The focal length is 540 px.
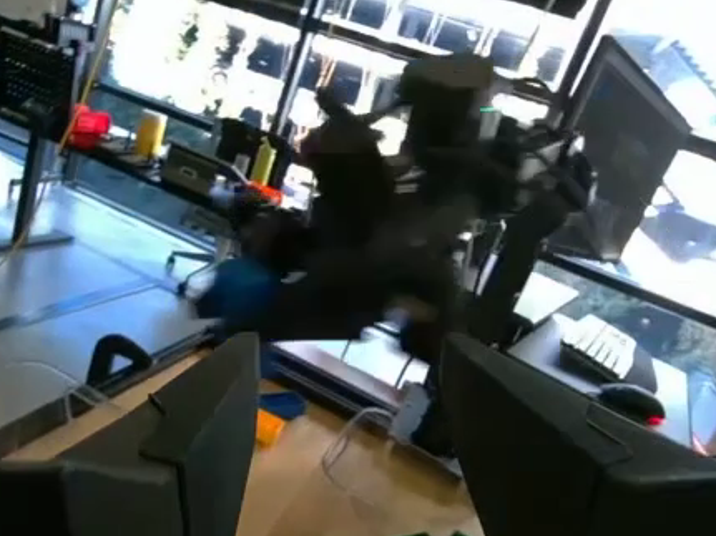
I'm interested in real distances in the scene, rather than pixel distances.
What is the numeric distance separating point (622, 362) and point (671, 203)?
238.6 cm

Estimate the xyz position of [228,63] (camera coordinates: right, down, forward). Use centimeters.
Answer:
(-90.2, -141.5, 364.4)

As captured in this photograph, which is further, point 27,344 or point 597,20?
point 597,20

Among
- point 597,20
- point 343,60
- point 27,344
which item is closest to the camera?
point 27,344

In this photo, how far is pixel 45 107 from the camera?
2.145 metres

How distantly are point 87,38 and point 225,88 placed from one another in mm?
1562

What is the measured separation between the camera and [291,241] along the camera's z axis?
356 mm

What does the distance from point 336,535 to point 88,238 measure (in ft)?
10.700

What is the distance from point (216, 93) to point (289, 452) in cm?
349.8

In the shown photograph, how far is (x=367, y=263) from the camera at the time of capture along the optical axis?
0.322m

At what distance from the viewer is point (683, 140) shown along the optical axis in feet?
4.432

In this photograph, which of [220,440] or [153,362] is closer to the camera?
[220,440]

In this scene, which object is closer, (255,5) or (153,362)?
(153,362)

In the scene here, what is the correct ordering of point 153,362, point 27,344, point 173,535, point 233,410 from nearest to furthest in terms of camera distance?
1. point 173,535
2. point 233,410
3. point 153,362
4. point 27,344

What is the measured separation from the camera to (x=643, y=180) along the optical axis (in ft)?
4.231

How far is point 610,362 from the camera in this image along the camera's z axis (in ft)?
3.970

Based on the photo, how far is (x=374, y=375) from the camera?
0.916 meters

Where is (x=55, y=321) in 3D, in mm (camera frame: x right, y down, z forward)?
(-1366, 240, 2286)

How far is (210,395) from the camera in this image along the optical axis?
7.6 cm

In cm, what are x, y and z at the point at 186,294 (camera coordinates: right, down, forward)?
(-100.8, 15.6, 306.9)

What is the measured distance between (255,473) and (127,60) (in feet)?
13.083

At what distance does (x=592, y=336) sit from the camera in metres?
1.348

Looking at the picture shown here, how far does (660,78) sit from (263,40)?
7.802ft
